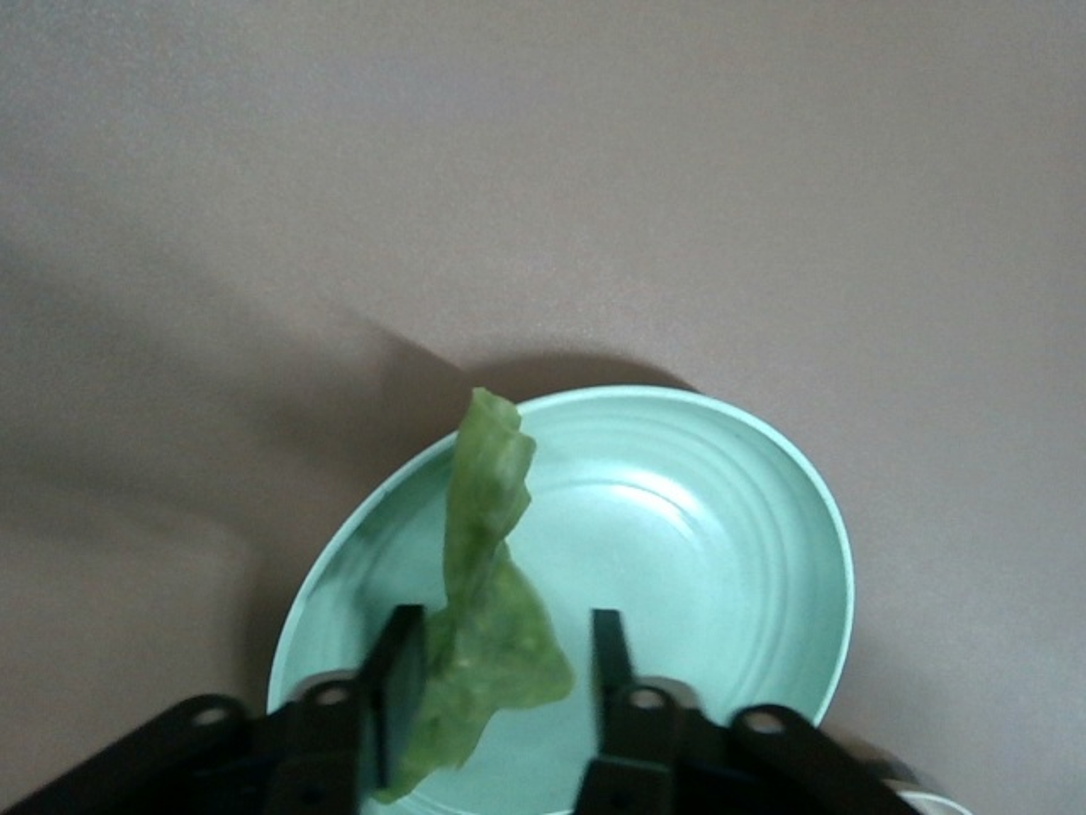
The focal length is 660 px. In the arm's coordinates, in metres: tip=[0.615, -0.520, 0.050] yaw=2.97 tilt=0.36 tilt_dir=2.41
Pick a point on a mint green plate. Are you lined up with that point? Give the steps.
Mint green plate: at (720, 544)
Spot straight below the gripper: (504, 656)
Gap right in the image ~ 0.084 m
Gap up in the image ~ 0.000 m
Image right, in the arm's axes = (cos(yaw), sin(yaw)) = (cos(2.97), sin(2.97)) = (-0.985, 0.171)
Image up, in the arm's axes = (-sin(yaw), cos(yaw)) = (-0.171, -0.985)
Move = gap right * image right + gap up * image up = 0.084 * (-0.985, 0.171) + 0.000 * (-0.171, -0.985) = (-0.083, 0.014) m
Target = tip + move = (0.615, -0.520) + (-0.083, 0.014) = (0.532, -0.506) m
Distance to move = sqrt((-0.083)**2 + 0.014**2) = 0.084 m
Lined up (within 0.02 m)? 0.084 >= 0.02, so no
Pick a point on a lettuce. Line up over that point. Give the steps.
Lettuce: at (487, 620)
Spot straight below the gripper: (504, 656)
Gap right in the image ~ -0.004 m
Gap up in the image ~ 0.011 m
Image right, in the arm's axes = (cos(yaw), sin(yaw)) = (cos(2.97), sin(2.97)) = (-0.985, 0.171)
Image up, in the arm's axes = (-sin(yaw), cos(yaw)) = (-0.171, -0.985)
Move = gap right * image right + gap up * image up = -0.004 * (-0.985, 0.171) + 0.011 * (-0.171, -0.985) = (0.002, -0.012) m
Target = tip + move = (0.615, -0.520) + (0.002, -0.012) = (0.617, -0.532) m
Distance to move = sqrt(0.002**2 + (-0.012)**2) = 0.012 m
Lined up before the move (within 0.02 m)? 0.012 < 0.02, so yes
